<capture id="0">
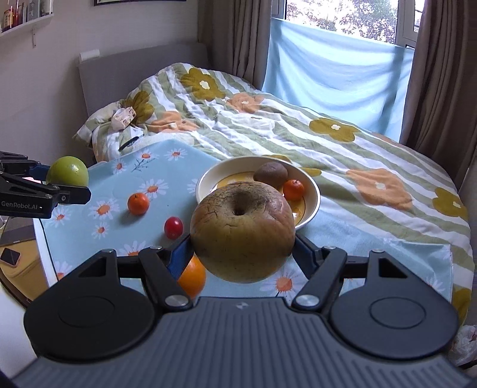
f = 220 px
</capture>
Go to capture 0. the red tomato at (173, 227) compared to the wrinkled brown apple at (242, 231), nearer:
the wrinkled brown apple
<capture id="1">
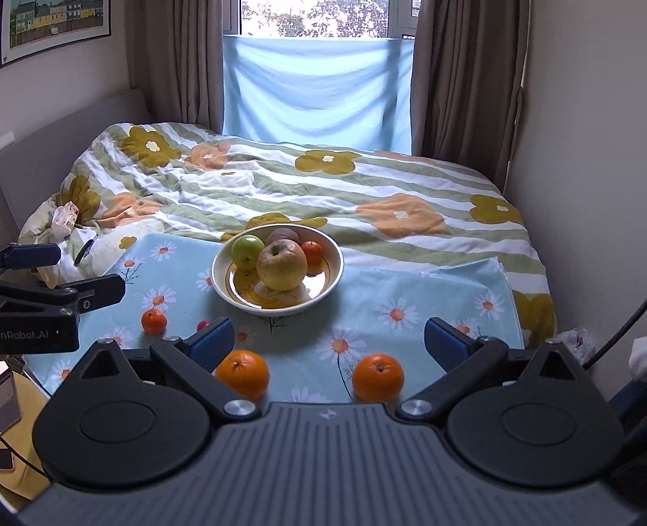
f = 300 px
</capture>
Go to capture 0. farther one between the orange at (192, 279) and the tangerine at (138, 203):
the tangerine
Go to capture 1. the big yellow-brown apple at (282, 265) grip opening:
2.7 inches
